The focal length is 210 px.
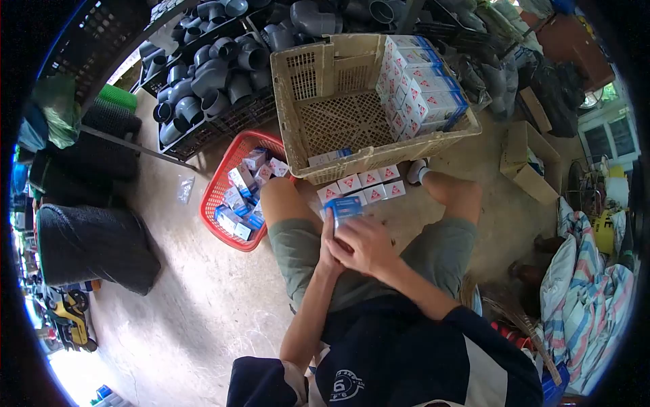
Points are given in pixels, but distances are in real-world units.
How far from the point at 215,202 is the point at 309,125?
1.701ft

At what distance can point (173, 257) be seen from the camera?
0.981 metres

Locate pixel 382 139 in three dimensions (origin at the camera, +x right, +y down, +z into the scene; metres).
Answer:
(0.178, -0.228, 0.652)

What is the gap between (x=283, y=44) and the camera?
1.991 ft

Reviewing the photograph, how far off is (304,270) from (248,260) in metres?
0.651

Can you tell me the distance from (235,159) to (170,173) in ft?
1.679

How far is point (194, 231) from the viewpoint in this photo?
98.7 centimetres

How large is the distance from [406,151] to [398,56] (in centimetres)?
27.3

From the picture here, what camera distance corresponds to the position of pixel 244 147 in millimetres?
818

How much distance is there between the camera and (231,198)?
31.58 inches

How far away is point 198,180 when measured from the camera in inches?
39.59

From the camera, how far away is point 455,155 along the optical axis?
3.199ft

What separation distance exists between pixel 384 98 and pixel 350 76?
0.455 ft

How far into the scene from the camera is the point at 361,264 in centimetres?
35.4

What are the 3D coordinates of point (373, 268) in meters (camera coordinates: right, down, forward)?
(0.080, 0.109, 0.354)

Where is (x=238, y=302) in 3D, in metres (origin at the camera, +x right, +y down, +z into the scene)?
(-0.486, 0.505, 0.952)

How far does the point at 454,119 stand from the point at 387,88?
25.1 cm

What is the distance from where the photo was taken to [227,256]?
963 millimetres
